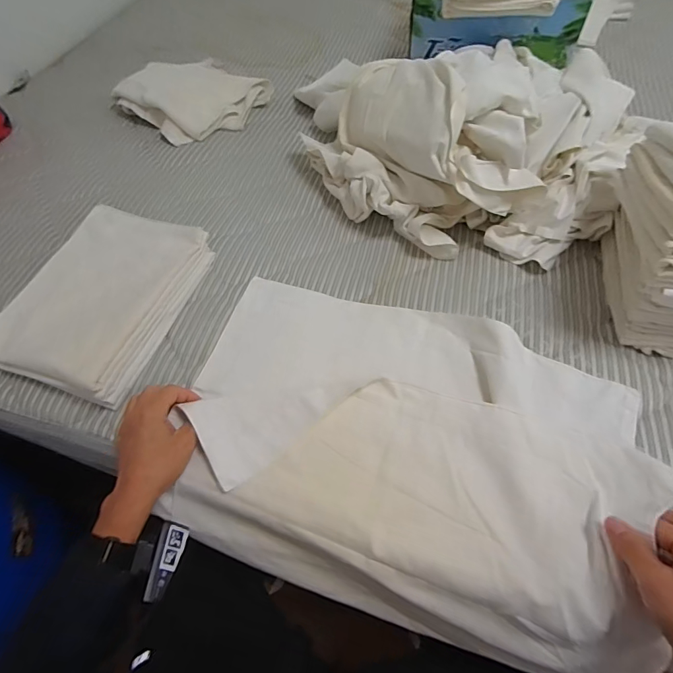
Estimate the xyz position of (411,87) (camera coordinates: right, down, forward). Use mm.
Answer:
(109, -369, 599)

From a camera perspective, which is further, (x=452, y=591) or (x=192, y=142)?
(x=192, y=142)

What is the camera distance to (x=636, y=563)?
1.306ft

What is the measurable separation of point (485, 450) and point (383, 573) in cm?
17.0

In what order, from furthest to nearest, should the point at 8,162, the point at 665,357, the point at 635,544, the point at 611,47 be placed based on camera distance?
1. the point at 611,47
2. the point at 8,162
3. the point at 665,357
4. the point at 635,544

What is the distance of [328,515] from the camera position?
464mm

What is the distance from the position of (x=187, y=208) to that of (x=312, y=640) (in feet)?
2.25

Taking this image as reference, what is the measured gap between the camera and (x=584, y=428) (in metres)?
0.51

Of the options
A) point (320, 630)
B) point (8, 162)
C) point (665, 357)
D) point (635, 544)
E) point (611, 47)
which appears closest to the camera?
point (635, 544)

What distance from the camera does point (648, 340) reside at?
549 millimetres

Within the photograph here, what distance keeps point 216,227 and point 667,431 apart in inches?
26.30

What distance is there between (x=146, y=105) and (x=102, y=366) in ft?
1.96

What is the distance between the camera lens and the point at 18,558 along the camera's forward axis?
0.76m

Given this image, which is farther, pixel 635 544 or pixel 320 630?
pixel 320 630

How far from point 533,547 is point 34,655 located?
1.496ft

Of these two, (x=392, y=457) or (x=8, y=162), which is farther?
(x=8, y=162)

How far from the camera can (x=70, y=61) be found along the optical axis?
3.333 feet

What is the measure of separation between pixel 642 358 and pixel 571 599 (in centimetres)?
30.3

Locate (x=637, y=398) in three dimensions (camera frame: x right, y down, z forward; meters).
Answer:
(0.353, 0.070, 0.524)

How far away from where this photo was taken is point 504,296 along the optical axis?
2.010ft

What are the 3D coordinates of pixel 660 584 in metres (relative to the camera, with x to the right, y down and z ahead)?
(0.262, 0.199, 0.376)

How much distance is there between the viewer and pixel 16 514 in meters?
0.77

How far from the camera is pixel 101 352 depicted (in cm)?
50.8
